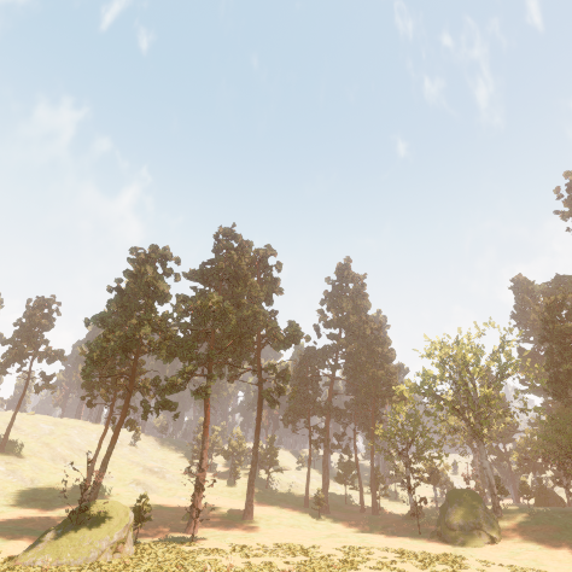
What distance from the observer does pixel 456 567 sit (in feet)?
88.3

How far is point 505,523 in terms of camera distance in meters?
40.5

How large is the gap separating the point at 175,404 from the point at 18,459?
3417cm

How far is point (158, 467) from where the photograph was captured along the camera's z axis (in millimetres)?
69744

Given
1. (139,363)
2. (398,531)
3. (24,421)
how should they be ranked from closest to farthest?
(398,531)
(139,363)
(24,421)

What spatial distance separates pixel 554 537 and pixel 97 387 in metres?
53.9

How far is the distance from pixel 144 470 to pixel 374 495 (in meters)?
38.8

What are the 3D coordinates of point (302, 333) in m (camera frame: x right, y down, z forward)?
(2.40, 6.42, 51.54)

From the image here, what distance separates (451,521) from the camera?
39.8 m

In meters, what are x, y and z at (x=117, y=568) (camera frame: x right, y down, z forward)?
(-9.88, 16.88, 24.14)

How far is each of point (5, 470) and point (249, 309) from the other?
39745 mm

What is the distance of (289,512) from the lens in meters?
53.7

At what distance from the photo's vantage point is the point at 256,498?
198 feet

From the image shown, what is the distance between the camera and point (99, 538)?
2683cm

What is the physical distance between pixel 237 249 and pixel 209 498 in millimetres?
36799

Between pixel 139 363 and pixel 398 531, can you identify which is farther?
pixel 139 363

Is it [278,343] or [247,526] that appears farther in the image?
[278,343]

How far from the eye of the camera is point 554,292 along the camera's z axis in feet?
215

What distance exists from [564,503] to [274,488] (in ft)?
148

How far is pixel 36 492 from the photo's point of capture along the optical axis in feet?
166

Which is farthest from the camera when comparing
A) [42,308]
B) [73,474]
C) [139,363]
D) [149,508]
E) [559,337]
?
[42,308]

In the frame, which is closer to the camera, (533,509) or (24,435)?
(533,509)

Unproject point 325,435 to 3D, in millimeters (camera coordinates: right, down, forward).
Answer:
(6599, 24102, 62270)
